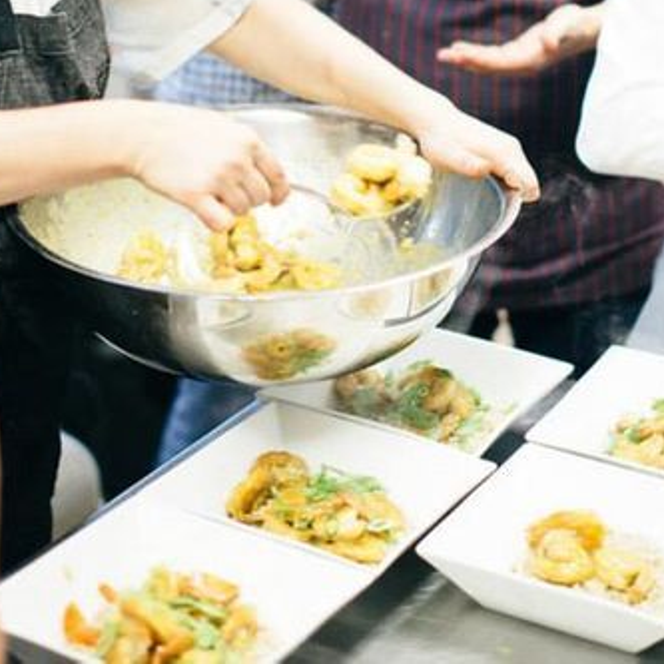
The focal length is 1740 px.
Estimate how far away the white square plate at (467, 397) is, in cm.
204.9
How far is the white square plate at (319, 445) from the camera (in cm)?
182.0
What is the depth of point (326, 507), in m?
1.736
